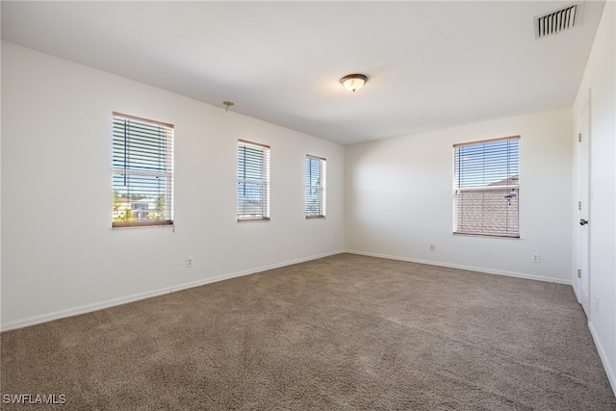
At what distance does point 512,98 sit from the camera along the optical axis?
3834 mm

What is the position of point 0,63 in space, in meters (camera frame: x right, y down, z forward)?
(-2.68, -1.24, 2.55)

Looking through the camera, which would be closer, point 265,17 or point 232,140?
point 265,17

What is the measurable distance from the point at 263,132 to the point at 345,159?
246 cm

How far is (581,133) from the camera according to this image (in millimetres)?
3271

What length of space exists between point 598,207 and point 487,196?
106 inches

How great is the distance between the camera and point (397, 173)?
232 inches

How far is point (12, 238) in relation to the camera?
260 centimetres

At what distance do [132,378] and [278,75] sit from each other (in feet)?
9.76

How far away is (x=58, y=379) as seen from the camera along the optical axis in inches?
73.3

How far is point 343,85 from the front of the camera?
341cm

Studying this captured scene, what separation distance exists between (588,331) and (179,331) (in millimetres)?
3587

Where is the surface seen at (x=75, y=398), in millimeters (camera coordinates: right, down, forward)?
(-1336, 1112, 1681)

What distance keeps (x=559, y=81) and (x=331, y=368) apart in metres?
3.90

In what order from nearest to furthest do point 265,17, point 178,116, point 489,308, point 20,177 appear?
point 265,17 < point 20,177 < point 489,308 < point 178,116

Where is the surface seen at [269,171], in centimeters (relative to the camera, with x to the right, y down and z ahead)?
(-65, -58, 503)

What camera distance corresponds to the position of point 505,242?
466 centimetres

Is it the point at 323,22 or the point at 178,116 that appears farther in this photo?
the point at 178,116

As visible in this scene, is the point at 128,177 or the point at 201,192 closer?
the point at 128,177

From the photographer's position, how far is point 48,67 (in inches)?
111

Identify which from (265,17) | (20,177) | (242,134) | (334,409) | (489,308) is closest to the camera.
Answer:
(334,409)

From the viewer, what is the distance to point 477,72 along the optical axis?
3.10 m

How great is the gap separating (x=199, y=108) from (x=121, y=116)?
1.01 m
